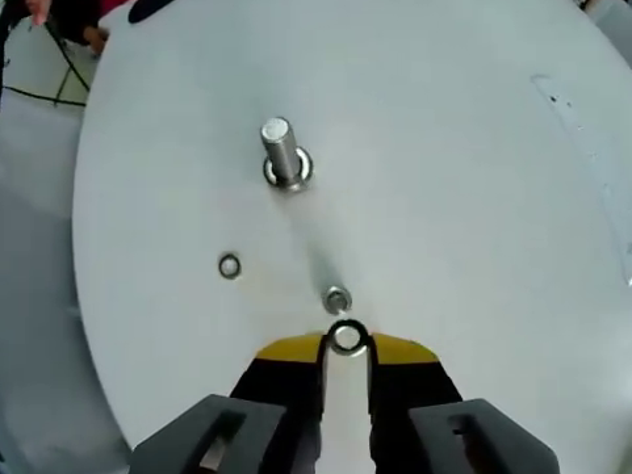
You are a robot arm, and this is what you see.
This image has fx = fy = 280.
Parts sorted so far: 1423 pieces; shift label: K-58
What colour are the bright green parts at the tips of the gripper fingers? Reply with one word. Yellow
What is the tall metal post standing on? A white tabletop
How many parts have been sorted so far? So far, 1423 pieces have been sorted.
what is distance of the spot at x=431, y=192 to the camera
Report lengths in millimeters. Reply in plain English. By my estimate, the spot at x=431, y=192 is 204 mm from the camera.
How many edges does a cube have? A cube has 12 edges.
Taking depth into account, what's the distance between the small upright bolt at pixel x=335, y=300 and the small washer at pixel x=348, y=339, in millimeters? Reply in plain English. The segment joining the small upright bolt at pixel x=335, y=300 and the small washer at pixel x=348, y=339 has a length of 60 mm.
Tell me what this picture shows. A black gripper with yellow parts holds a small ring over a white surface, where a tall metal bolt, a shorter metal piece and another small ring are sitting.
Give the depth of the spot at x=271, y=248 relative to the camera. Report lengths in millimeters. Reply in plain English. The estimated depth of the spot at x=271, y=248 from the camera is 201 mm.
